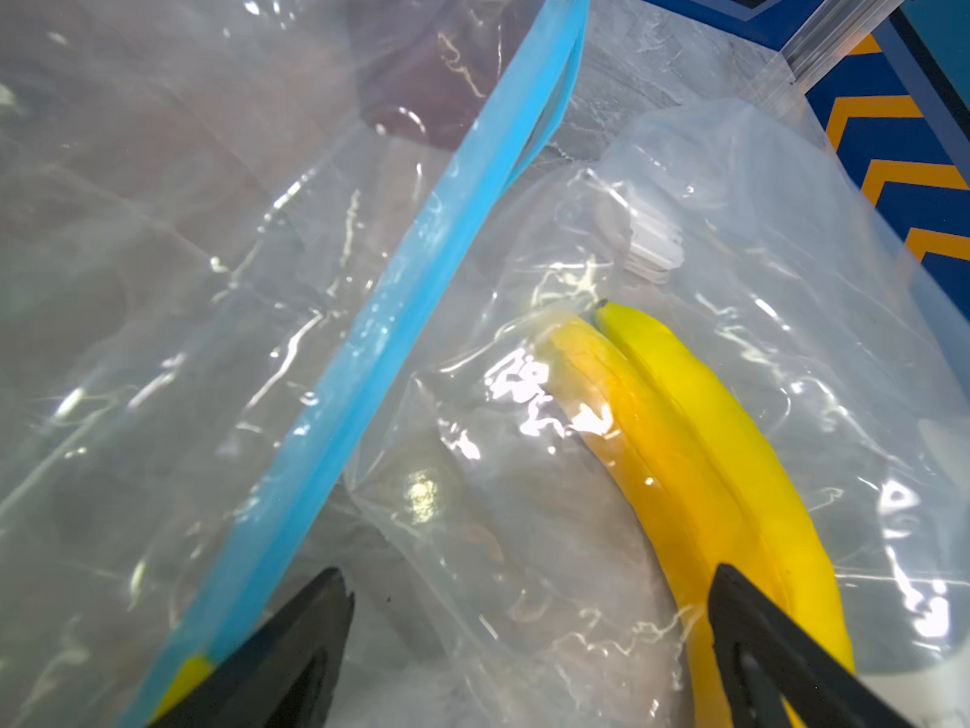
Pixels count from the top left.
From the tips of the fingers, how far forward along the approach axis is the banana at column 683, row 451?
6.6 cm.
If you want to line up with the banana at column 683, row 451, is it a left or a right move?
Right.
